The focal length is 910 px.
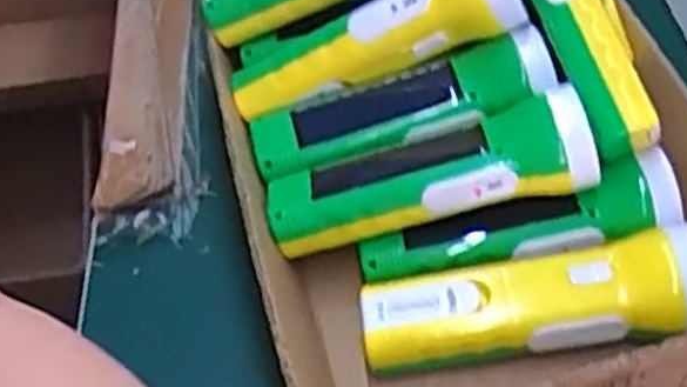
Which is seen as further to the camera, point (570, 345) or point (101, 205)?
point (101, 205)

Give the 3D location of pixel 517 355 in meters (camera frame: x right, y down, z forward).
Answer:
(0.084, 0.078, 0.443)

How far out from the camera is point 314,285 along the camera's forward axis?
19.29 inches

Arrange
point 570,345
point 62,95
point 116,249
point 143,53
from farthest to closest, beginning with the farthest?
point 62,95
point 143,53
point 116,249
point 570,345

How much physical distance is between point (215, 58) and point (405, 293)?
0.609 feet

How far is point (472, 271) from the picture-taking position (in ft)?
1.49

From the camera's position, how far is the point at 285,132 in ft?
1.63

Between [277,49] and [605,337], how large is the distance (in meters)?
0.24

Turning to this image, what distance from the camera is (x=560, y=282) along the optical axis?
1.449 ft

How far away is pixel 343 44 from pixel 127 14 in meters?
0.21

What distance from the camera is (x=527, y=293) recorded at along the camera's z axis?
44.2 cm

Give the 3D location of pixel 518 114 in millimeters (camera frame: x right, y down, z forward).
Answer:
(89, -40, 460)

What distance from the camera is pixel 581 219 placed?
0.46m

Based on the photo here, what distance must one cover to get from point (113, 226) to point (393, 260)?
0.18 m

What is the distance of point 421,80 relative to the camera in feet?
1.64

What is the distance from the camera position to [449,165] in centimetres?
45.2

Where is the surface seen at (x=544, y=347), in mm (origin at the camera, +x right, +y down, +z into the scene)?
(96, 74, 437)

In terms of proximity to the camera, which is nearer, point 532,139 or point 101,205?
point 532,139

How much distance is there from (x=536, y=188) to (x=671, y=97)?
8.8 centimetres

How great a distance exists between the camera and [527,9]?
48.2cm

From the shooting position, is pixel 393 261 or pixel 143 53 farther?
pixel 143 53

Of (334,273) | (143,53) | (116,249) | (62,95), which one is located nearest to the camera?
(334,273)

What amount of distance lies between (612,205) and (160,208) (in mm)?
262
